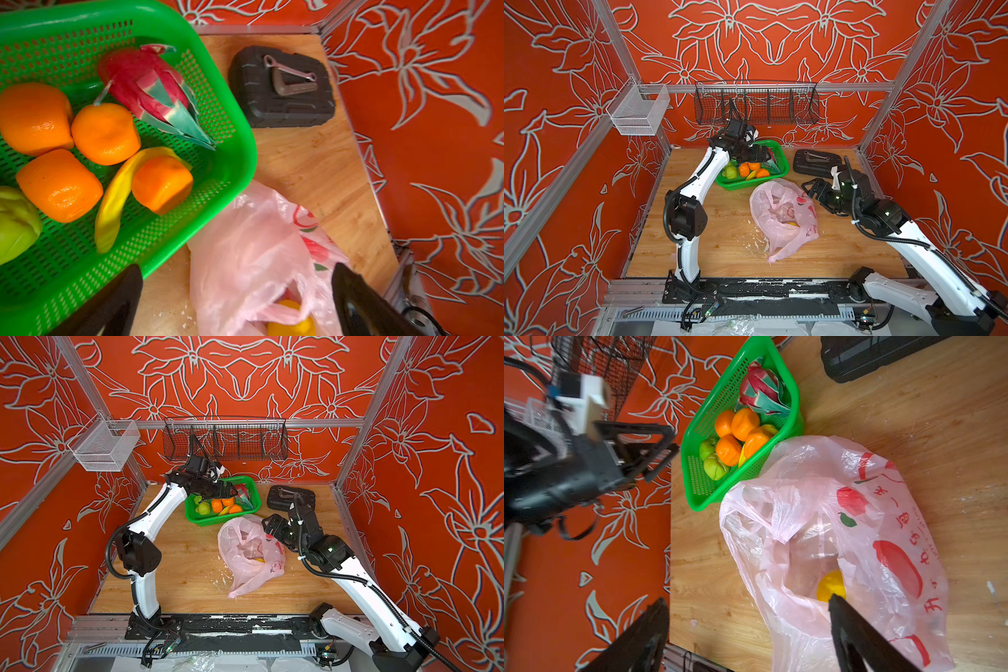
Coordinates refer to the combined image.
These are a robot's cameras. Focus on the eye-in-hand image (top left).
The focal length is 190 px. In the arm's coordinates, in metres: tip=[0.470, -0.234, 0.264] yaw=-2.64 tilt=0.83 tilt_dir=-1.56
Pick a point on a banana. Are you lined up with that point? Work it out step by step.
Banana: at (111, 207)
Going straight down, the gripper lands at: (176, 242)
Offset right in the picture ≈ -0.069 m
Offset up in the picture ≈ 0.037 m
Picture right, in the arm's axes = (cos(yaw), sin(yaw)) = (cos(-2.64), sin(-2.64)) = (-0.877, -0.481)
Picture up, in the arm's axes = (-sin(yaw), cos(yaw)) = (0.481, -0.877)
Move = offset right * picture right + offset up * picture up = -0.069 * (-0.877, -0.481) + 0.037 * (0.481, -0.877) = (0.078, 0.001) m
Target = tip + move = (0.470, -0.234) + (0.078, 0.001) = (0.548, -0.233) m
Length of the move = sqrt(0.078^2 + 0.001^2) = 0.078 m
Lined up (within 0.02 m)? 0.078 >= 0.02, so no
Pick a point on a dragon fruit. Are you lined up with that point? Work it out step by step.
Dragon fruit: at (147, 82)
Going straight down, the gripper lands at: (176, 242)
Offset right in the picture ≈ -0.045 m
Offset up in the picture ≈ 0.173 m
Picture right, in the arm's axes = (cos(yaw), sin(yaw)) = (cos(-2.64), sin(-2.64)) = (-0.877, -0.481)
Picture up, in the arm's axes = (-sin(yaw), cos(yaw)) = (0.481, -0.877)
Move = offset right * picture right + offset up * picture up = -0.045 * (-0.877, -0.481) + 0.173 * (0.481, -0.877) = (0.123, -0.130) m
Target = tip + move = (0.470, -0.234) + (0.123, -0.130) = (0.593, -0.364) m
Length of the move = sqrt(0.123^2 + (-0.130)^2) = 0.179 m
Lined up (within 0.02 m)? 0.179 >= 0.02, so no
